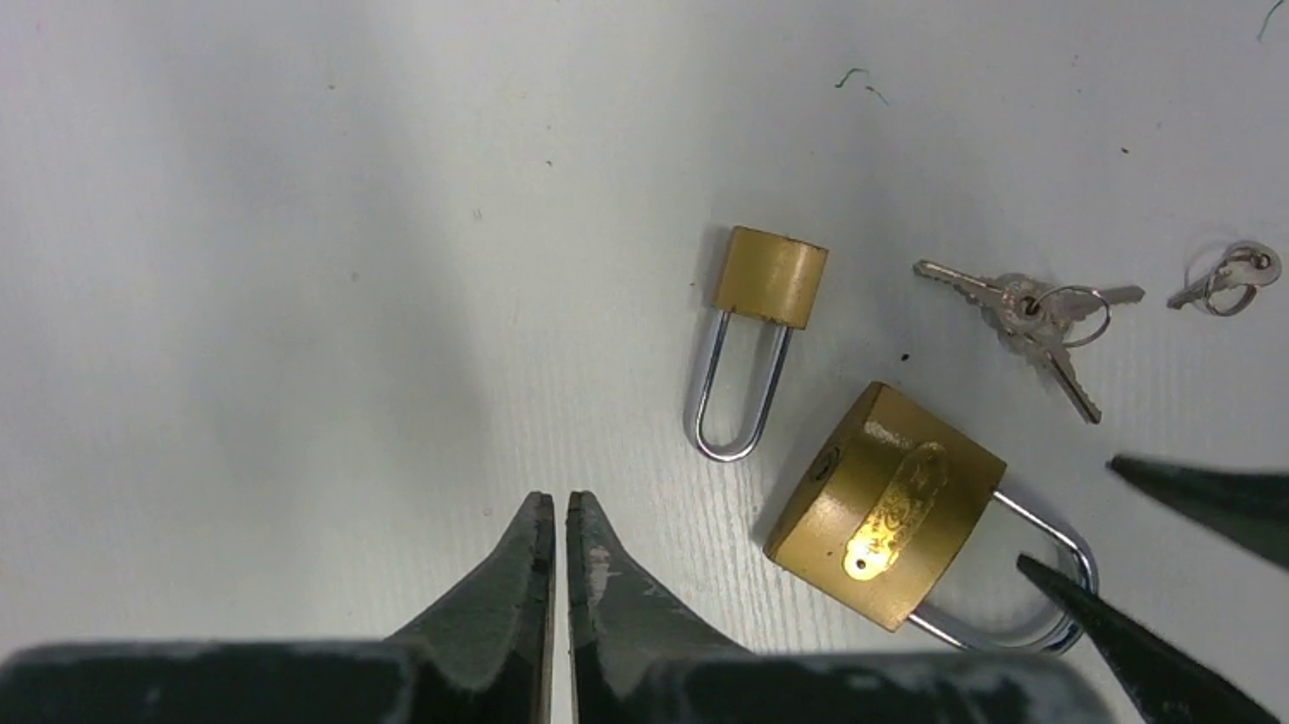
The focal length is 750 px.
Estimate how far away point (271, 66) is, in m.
0.226
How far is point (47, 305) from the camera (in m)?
0.232
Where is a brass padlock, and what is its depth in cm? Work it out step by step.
Position in the image: (895, 490)
Endpoints: (895, 629), (1001, 461)
Size in the image = √((1001 - 895)² + (629 - 461)²) = 199 px
Real size ≈ 6.3 cm
Depth = focal length × real size / size in the image = 750 × 6.3 / 199 = 23.7 cm
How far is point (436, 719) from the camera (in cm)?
3.9
